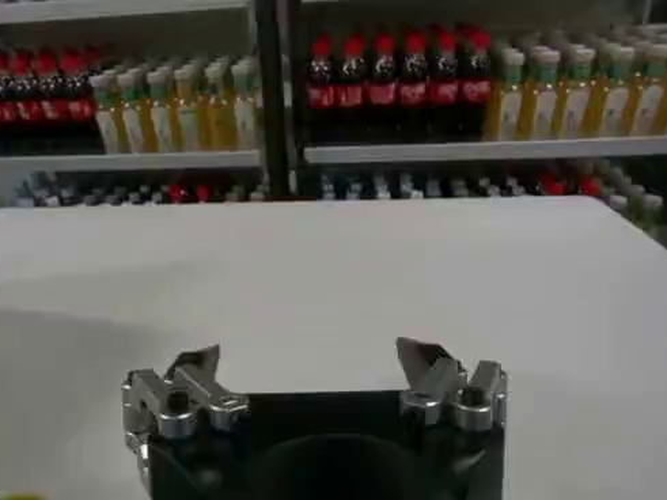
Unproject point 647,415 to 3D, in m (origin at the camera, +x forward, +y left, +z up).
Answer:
(0.312, -0.209, -0.111)

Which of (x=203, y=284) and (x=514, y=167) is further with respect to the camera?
(x=514, y=167)

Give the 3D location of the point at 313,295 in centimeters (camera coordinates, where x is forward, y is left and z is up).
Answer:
(44.3, 2.1, -4.5)

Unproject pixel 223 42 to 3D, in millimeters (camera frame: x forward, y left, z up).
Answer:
(1301, 323, 604)

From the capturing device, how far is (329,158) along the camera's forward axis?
3.596ft

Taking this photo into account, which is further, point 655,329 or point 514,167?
point 514,167

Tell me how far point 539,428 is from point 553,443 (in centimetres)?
1.3

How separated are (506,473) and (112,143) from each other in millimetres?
1161

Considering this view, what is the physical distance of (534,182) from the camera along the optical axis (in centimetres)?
122.7

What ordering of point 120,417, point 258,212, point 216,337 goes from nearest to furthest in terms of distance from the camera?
point 120,417
point 216,337
point 258,212

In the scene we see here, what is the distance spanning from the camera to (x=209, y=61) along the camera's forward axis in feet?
3.910

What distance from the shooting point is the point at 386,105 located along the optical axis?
107.8cm

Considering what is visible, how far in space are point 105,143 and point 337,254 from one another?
898 mm

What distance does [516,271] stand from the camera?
1.566 feet

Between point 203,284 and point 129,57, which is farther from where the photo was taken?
point 129,57

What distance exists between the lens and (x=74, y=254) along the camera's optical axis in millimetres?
521

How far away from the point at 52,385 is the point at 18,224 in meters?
0.377

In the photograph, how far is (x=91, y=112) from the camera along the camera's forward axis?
109.8cm

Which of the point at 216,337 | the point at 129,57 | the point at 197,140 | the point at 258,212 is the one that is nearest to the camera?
the point at 216,337

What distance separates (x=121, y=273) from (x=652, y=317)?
517mm

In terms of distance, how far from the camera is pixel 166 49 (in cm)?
130.8

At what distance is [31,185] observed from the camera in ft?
4.378

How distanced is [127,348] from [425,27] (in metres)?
1.134
